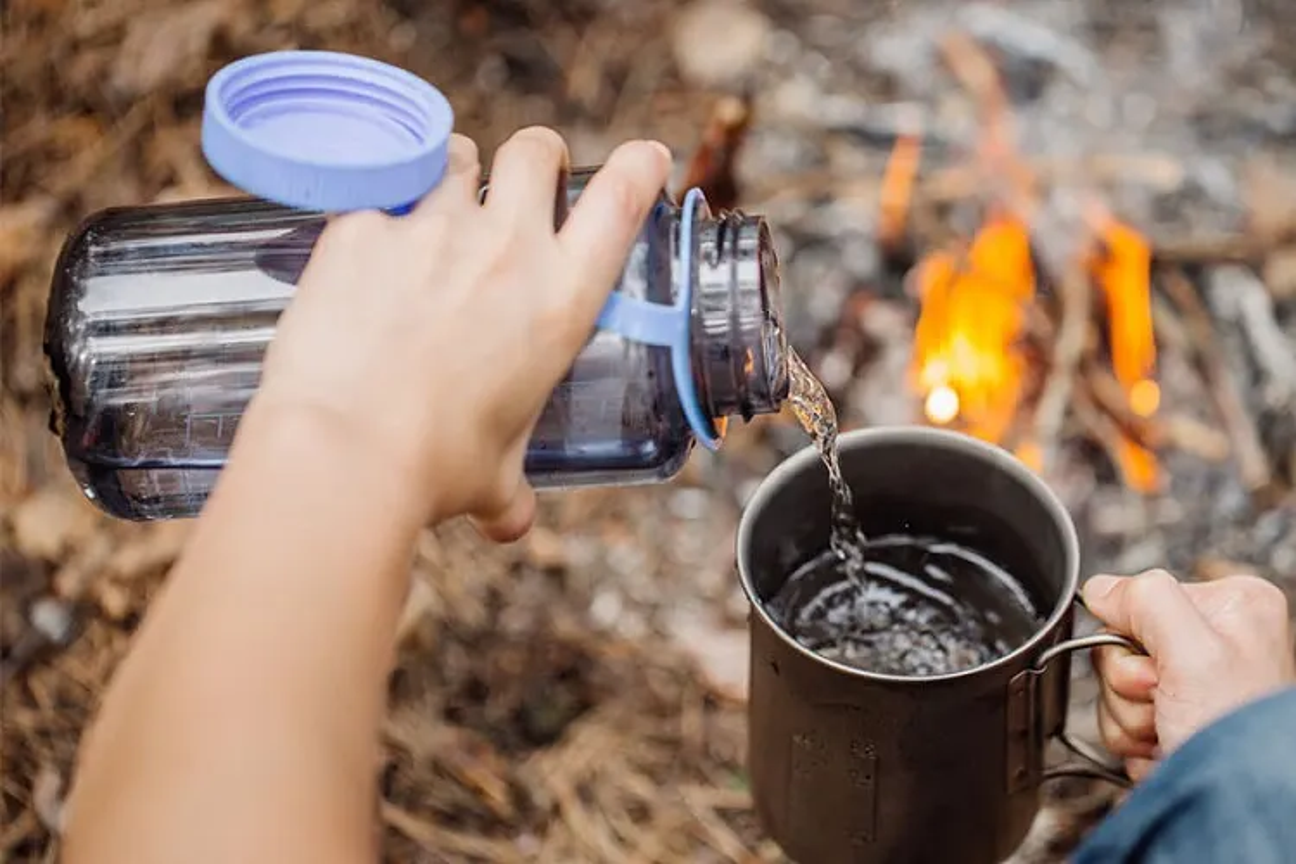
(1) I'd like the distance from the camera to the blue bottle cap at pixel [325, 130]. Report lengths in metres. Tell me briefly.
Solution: Measured from the camera, the blue bottle cap at pixel [325, 130] is 0.699m away.
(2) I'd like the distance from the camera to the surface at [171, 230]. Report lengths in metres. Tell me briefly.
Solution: Measured from the camera, the surface at [171, 230] is 0.762m away.
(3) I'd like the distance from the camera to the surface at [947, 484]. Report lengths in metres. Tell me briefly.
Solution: Measured from the camera, the surface at [947, 484] is 0.808m away.
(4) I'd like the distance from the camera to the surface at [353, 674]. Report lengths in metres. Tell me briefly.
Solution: Measured from the camera, the surface at [353, 674] is 0.614m away.
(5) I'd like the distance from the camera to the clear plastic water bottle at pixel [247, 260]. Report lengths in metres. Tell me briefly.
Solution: Measured from the camera, the clear plastic water bottle at pixel [247, 260] is 0.747m away.
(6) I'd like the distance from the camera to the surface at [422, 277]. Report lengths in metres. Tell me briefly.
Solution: Measured from the camera, the surface at [422, 277] is 0.652m away.
